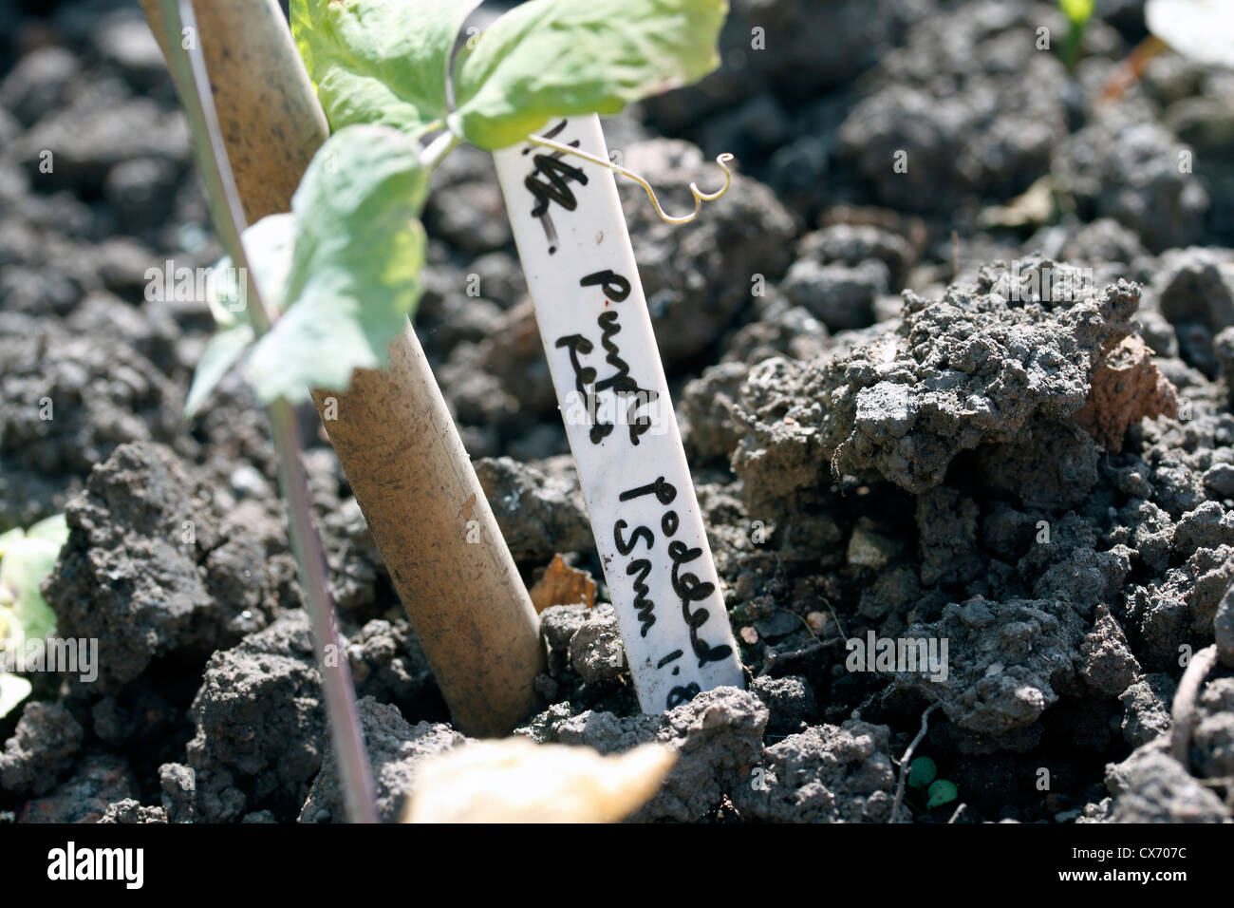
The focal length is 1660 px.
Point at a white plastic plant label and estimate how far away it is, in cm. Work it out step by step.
Position in the image: (617, 416)
Endpoints: (548, 130), (691, 693)
Span in pixels = sqrt((691 - 548)^2 + (693 - 130)^2) = 581 px
Actual span ≈ 9.2 cm
Distance from the camera = focal length * actual span / span in pixels = 1660 * 9.2 / 581 = 26.3 cm
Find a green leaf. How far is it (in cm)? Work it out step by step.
Position in the image: (342, 263)
Endpoints: (292, 399), (391, 130)
Span in pixels = sqrt((391 - 292)^2 + (399 - 130)^2) = 287 px
Actual span ≈ 3.6 cm
Distance from the camera = focal length * actual span / span in pixels = 1660 * 3.6 / 287 = 20.8 cm
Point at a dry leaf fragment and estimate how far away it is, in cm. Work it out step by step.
Position in the image: (534, 785)
Endpoints: (416, 789), (663, 777)
Span in pixels = sqrt((663 - 416)^2 + (789 - 777)^2) = 247 px
Actual span ≈ 3.0 cm
Distance from the camera = focal length * actual span / span in pixels = 1660 * 3.0 / 247 = 20.2 cm
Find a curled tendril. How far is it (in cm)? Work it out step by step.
Position in the image: (643, 183)
Endpoints: (527, 139), (717, 198)
Span in pixels = sqrt((717 - 527)^2 + (198 - 139)^2) = 199 px
Actual span ≈ 3.0 cm
Distance from the camera = focal length * actual span / span in pixels = 1660 * 3.0 / 199 = 25.0 cm
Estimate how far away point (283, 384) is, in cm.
19.7
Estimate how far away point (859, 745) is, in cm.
25.2
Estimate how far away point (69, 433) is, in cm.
35.3
